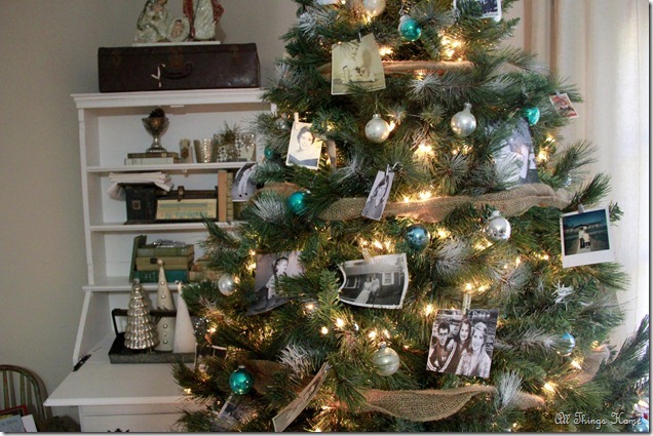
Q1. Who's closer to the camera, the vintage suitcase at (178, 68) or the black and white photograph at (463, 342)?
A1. black and white photograph

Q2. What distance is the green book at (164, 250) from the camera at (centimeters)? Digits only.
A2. 221.3

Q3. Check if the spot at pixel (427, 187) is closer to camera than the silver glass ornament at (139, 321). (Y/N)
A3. Y

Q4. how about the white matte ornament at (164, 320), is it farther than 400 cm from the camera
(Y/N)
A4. N

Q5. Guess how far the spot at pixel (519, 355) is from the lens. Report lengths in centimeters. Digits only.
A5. 126.5

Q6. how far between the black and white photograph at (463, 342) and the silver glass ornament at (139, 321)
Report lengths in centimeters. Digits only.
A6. 121.3

